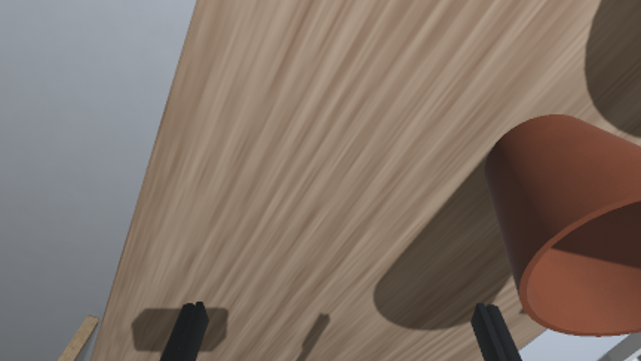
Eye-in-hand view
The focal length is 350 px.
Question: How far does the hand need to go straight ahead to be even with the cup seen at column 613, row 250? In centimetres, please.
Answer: Approximately 5.5 cm.

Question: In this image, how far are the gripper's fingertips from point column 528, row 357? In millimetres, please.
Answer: Around 292 mm, I'd say.

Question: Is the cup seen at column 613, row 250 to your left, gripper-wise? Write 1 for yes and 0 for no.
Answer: 0

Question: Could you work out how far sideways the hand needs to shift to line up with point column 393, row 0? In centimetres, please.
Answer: Looks like 2.4 cm to the right.

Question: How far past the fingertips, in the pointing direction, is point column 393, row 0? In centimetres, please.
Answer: 10.0 cm more.

